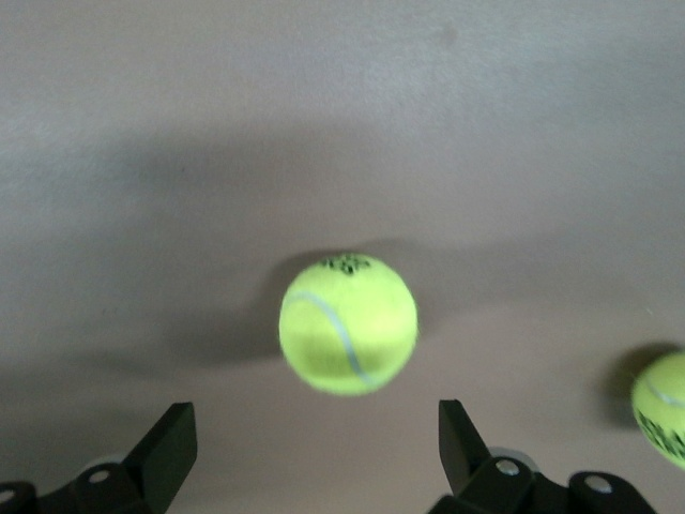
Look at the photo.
Laterally, the yellow-green tennis ball seen at (659, 384) lies away from the gripper tips by nineteen centimetres right.
The forward distance from the fingertips along the gripper's pointing direction to the yellow-green tennis ball seen at (659, 384) is seven centimetres.
